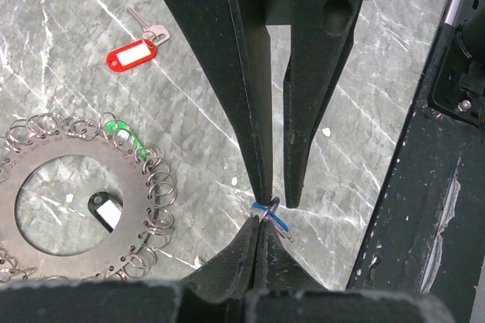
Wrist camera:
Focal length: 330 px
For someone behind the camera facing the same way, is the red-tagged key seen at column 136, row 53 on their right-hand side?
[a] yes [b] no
b
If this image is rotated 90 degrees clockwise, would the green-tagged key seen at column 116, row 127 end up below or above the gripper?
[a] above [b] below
a
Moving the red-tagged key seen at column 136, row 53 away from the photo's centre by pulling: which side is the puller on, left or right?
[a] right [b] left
b
